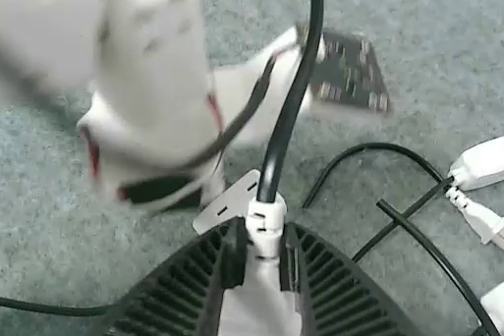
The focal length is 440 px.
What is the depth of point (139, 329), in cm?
8.4
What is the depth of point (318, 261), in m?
0.112
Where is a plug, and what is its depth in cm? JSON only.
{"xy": [498, 159], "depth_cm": 27.8}
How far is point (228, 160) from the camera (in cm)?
28.9
